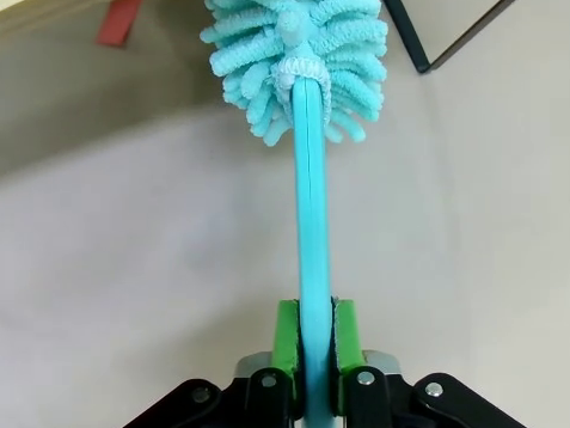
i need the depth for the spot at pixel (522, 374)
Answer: 10 in
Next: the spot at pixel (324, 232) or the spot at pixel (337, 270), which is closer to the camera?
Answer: the spot at pixel (324, 232)
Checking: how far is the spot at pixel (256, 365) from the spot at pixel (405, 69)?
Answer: 9 in
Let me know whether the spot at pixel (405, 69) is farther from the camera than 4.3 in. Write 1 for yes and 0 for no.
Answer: 1
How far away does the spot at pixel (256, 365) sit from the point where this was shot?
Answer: 5 in
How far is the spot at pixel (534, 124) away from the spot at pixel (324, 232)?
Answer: 10 in
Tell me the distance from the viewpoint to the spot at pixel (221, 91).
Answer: 10 in
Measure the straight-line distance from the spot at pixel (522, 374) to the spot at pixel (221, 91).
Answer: 11 in
